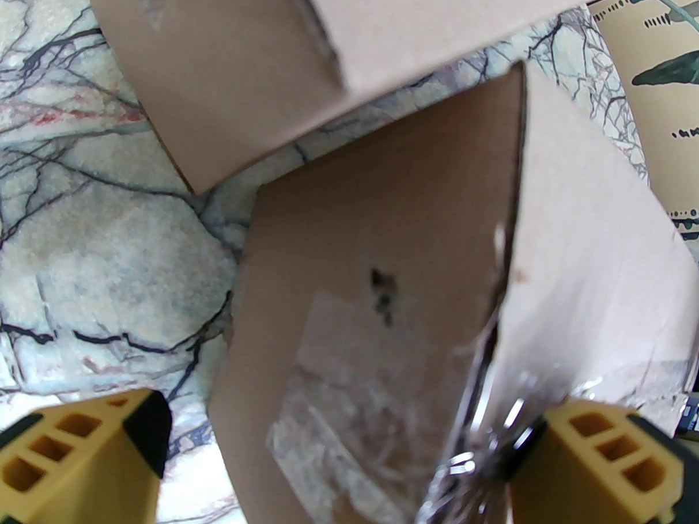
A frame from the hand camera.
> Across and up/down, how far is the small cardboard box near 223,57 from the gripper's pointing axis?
1.4 centimetres left, 8.1 centimetres up
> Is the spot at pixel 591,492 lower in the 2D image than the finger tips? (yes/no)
Yes
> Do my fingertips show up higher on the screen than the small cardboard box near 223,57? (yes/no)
No
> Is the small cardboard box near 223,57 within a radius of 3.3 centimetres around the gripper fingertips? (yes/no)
No
